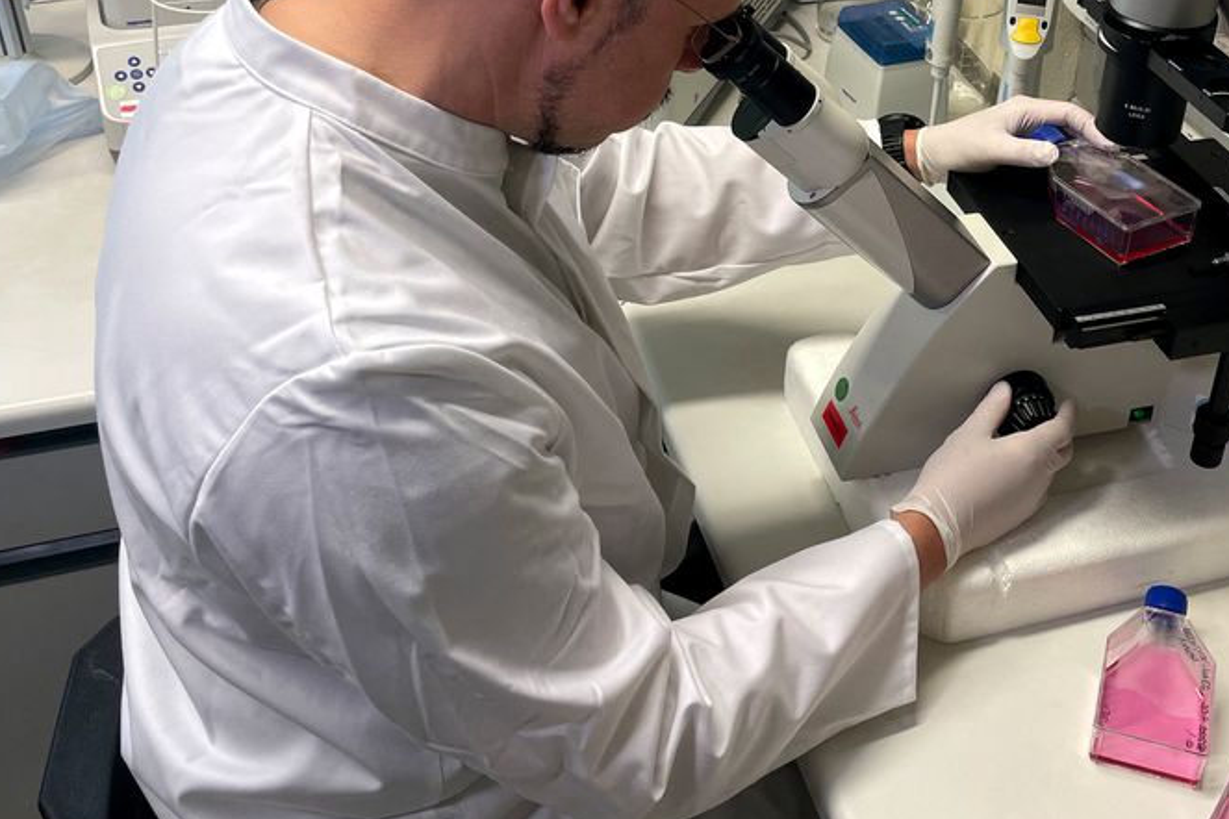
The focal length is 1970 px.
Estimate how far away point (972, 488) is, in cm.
149.9
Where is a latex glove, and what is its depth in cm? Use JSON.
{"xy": [998, 138], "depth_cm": 160.1}
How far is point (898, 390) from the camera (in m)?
1.55
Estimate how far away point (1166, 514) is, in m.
1.55
